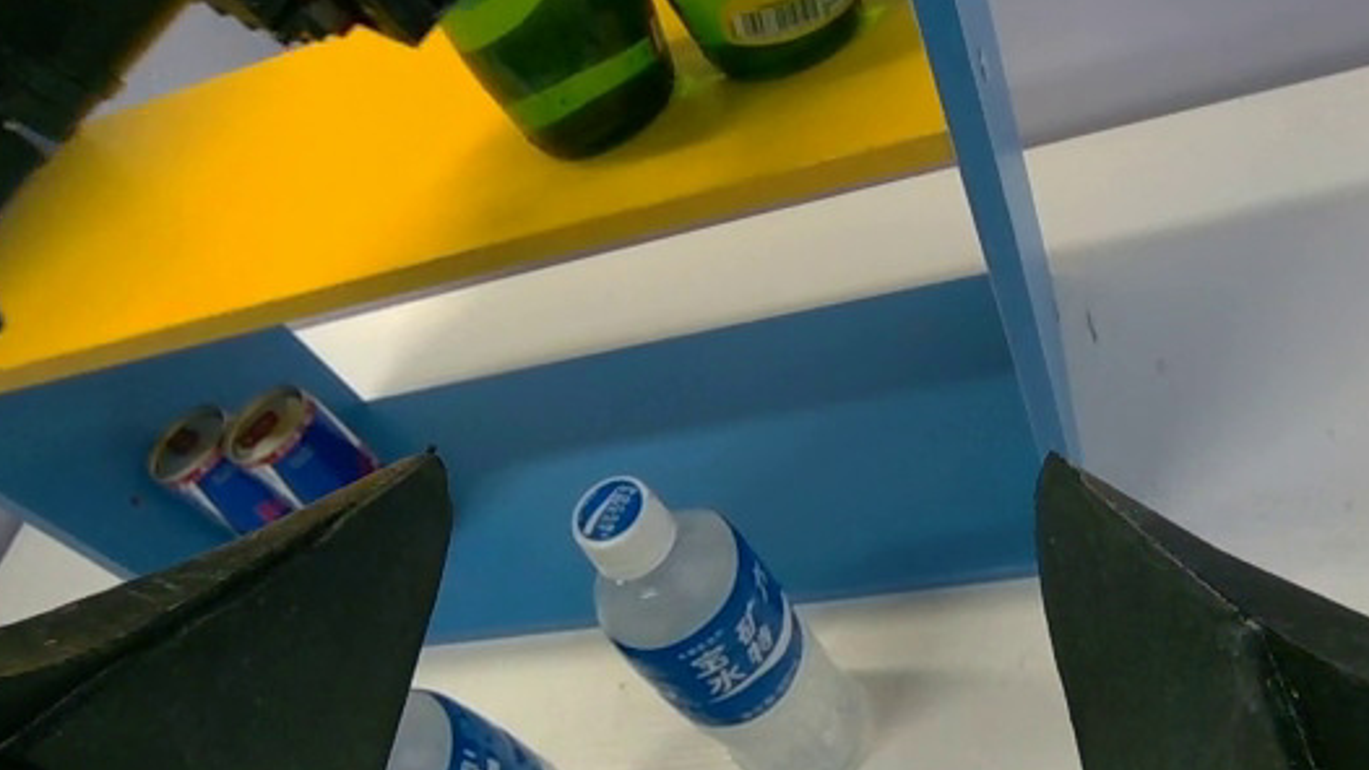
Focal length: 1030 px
- Judging by the image, how wide do you think the cap located at (623, 521) is in millimetres? Return JSON.
- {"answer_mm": 34}
- Distance of the yellow board from the lens in millimetres? Return JSON.
- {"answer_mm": 417}
